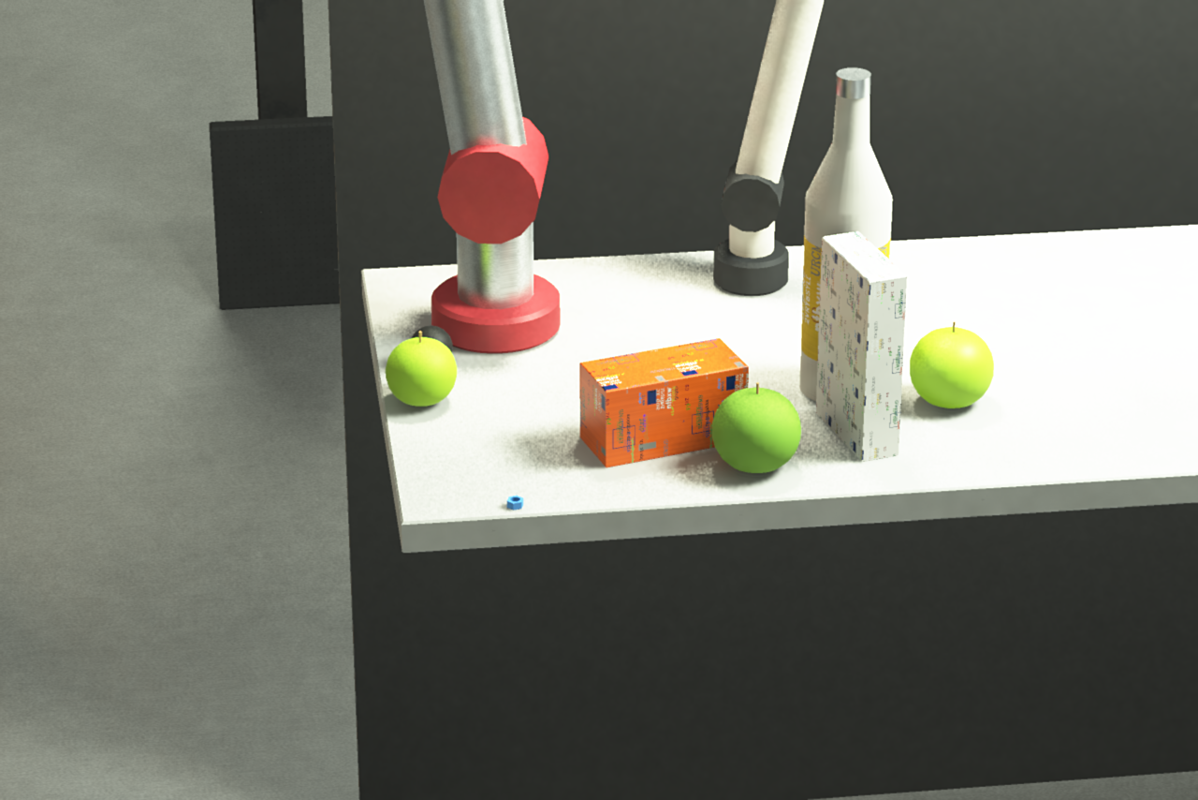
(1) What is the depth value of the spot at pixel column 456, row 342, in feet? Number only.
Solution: 9.8
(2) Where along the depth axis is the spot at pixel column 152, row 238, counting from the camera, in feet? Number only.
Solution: 17.3
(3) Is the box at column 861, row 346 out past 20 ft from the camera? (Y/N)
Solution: N
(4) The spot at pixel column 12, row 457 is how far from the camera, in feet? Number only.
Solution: 15.1
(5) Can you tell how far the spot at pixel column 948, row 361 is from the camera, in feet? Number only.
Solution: 9.3
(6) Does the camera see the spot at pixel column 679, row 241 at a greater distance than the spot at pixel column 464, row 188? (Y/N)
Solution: Y
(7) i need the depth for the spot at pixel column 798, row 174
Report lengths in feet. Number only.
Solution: 11.3
